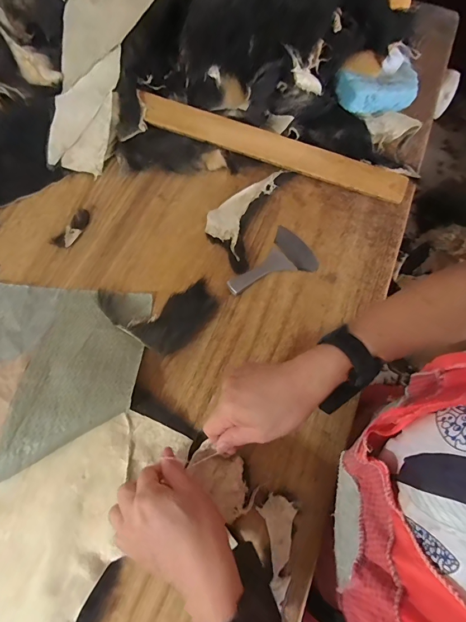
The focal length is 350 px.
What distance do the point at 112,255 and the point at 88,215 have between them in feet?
0.269

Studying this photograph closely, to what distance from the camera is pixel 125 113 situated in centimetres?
56.3

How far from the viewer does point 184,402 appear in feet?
1.438

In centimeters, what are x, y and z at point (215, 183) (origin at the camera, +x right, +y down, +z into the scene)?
(-2.9, -21.0, 57.3)

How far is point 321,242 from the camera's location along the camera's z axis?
1.759 ft

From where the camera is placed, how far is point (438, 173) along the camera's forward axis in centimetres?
204.4

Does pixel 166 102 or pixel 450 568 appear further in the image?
pixel 166 102

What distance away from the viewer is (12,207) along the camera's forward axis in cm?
54.4

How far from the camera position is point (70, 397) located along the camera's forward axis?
408 millimetres

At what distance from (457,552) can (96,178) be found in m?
0.626

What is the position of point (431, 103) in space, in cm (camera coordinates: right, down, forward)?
(40.0, -41.7, 69.9)

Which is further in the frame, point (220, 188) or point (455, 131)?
point (455, 131)

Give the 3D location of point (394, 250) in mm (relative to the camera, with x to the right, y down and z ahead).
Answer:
(251, -94, 538)

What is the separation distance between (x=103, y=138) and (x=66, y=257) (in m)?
0.208

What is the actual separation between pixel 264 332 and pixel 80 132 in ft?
1.420

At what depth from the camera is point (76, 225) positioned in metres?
0.528

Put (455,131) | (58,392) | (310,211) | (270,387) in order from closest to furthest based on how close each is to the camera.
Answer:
(270,387) < (58,392) < (310,211) < (455,131)

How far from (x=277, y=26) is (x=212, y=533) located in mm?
687

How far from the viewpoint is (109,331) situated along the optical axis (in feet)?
1.525

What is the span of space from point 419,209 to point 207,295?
1.718 meters

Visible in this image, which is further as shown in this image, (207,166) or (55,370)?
(207,166)

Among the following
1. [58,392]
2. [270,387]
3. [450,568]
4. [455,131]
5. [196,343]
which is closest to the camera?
[450,568]

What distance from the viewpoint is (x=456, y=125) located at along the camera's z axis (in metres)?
2.177
